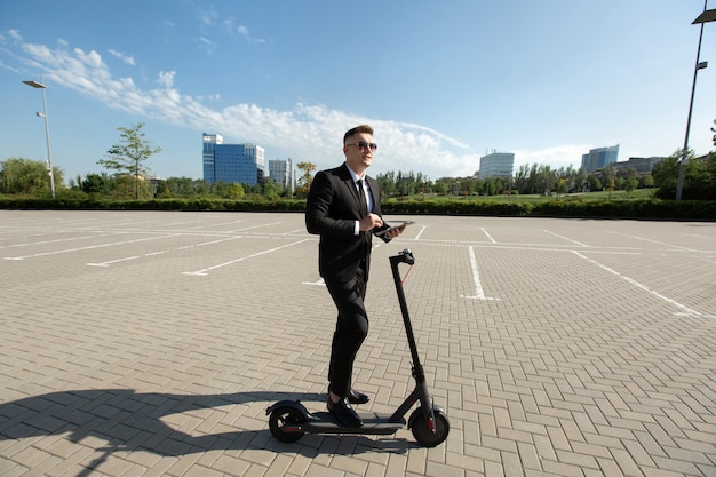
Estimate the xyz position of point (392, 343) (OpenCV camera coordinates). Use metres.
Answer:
(0.42, 1.26, 3.90)

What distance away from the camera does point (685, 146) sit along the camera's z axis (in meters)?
24.1

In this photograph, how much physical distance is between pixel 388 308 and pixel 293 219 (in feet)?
61.3

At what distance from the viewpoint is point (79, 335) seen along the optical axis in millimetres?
3996

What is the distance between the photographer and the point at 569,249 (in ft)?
36.2

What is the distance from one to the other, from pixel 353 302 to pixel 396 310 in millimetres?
2998

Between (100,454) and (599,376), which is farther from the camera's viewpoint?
(599,376)

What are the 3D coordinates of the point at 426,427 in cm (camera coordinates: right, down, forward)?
(47, 130, 224)

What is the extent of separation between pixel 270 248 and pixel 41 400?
26.3ft

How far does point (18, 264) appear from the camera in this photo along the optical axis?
308 inches

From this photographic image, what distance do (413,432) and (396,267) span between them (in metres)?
1.18

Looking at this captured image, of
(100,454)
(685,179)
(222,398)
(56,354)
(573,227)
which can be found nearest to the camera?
(100,454)

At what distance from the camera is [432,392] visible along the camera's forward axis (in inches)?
115

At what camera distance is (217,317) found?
15.4 feet

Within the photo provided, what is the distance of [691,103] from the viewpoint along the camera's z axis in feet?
79.4

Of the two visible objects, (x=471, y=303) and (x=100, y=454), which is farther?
(x=471, y=303)

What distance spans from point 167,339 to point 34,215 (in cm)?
2909

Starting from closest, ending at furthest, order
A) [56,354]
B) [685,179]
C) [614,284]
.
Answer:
[56,354] → [614,284] → [685,179]

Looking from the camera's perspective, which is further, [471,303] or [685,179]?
[685,179]

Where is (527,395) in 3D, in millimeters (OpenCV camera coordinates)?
(1506, 1390, 2887)

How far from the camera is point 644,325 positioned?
4562 mm

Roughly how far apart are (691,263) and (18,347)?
1397cm

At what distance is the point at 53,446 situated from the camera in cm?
222
